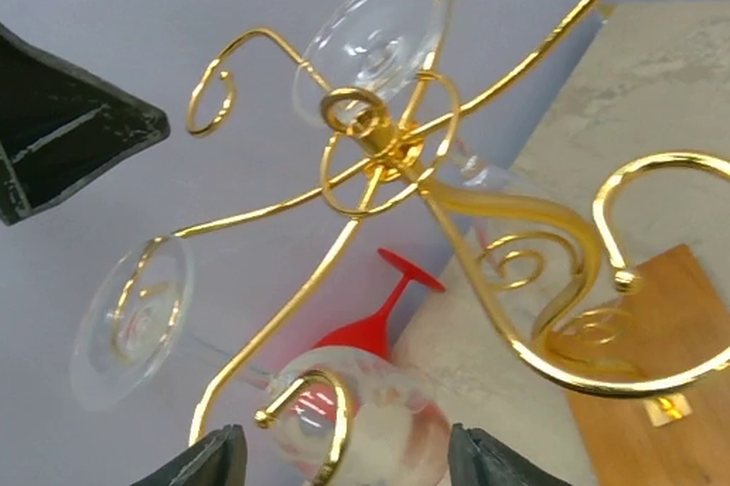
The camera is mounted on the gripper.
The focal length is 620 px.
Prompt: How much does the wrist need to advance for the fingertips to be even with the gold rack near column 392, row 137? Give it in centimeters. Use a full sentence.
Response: The gold rack near column 392, row 137 lies ahead of the gripper tips, along the gripper axis, by 9.4 cm.

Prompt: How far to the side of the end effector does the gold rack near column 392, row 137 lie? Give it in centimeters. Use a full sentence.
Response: In the left-right direction, the gold rack near column 392, row 137 is displaced from the claw by 1.4 cm right.

